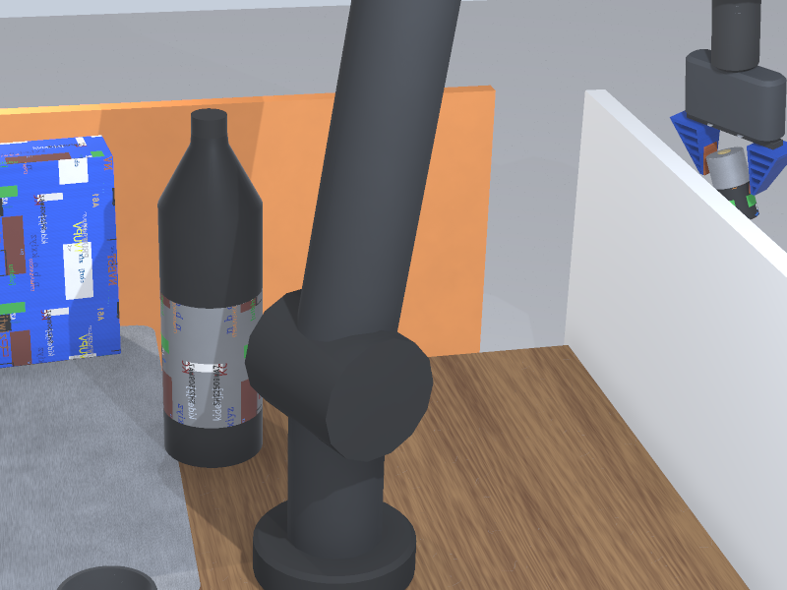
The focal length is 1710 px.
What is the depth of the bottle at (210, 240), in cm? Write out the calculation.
True size ≈ 31.7 cm
Endpoints: (210, 108), (210, 467)
Size in the image = 467 - 108 = 359 px
Distance from the camera = focal length · true size / size in the image = 1710 · 31.7 / 359 = 151.0 cm
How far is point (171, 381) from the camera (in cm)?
147.8
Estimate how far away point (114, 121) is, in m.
1.885
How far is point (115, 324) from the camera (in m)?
1.673
